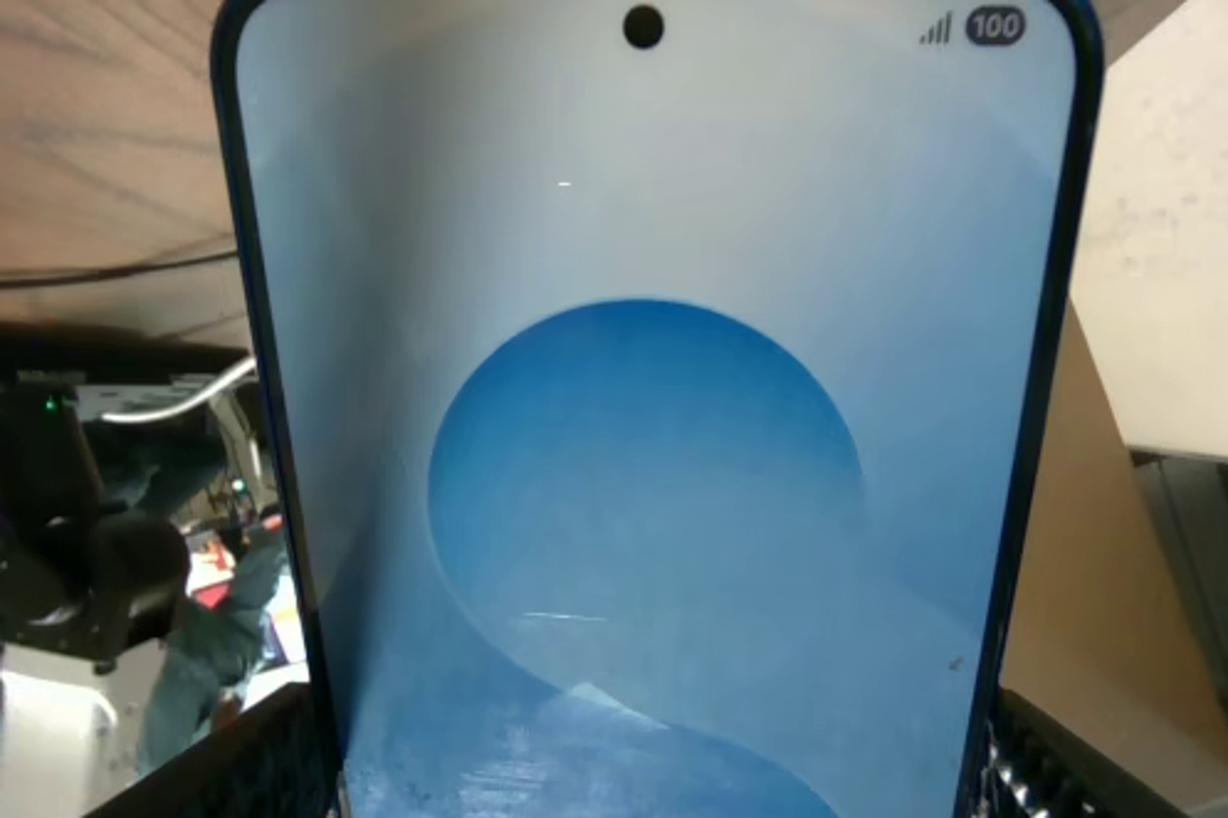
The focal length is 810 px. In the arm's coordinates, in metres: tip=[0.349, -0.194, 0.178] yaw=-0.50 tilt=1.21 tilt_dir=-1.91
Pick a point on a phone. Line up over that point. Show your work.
Phone: at (653, 421)
Where the gripper would land: (650, 729)
Error right in the picture ≈ 0.014 m
Error up in the picture ≈ 0.016 m
Picture right, in the arm's axes = (cos(yaw), sin(yaw)) = (cos(-0.50), sin(-0.50)) = (0.878, -0.479)
Picture up, in the arm's axes = (-sin(yaw), cos(yaw)) = (0.479, 0.878)
Move = error right × picture right + error up × picture up = 0.014 × (0.878, -0.479) + 0.016 × (0.479, 0.878) = (0.020, 0.007) m
Target = tip + move = (0.349, -0.194) + (0.020, 0.007) = (0.369, -0.187) m
Distance to move = √(0.020² + 0.007²) = 0.021 m
Lined up already (within 0.02 m)? 0.021 ≥ 0.02, so no
